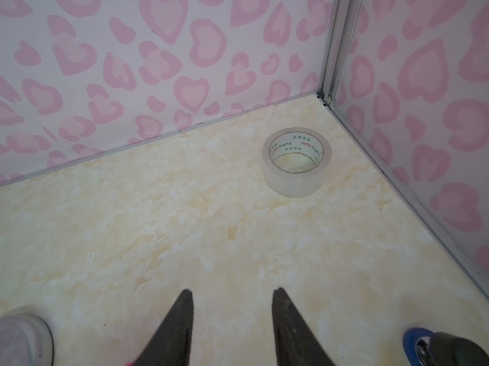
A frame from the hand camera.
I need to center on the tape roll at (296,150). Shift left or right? right
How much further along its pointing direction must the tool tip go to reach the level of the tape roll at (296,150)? 28.0 centimeters
